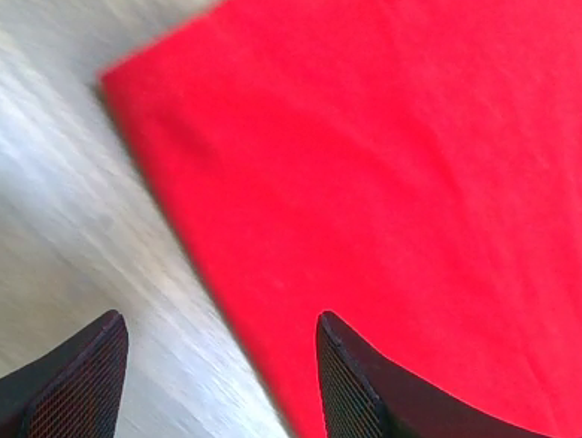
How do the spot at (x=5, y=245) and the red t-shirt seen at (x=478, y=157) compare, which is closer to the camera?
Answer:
The spot at (x=5, y=245).
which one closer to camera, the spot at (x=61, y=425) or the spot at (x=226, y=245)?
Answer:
The spot at (x=61, y=425).
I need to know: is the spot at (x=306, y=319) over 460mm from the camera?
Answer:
No.
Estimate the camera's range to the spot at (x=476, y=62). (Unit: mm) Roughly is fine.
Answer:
267mm.
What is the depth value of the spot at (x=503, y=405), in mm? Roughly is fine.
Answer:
276mm.
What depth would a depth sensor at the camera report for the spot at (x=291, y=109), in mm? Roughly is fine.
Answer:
222mm.
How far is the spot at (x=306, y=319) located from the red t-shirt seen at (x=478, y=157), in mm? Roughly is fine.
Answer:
110mm.
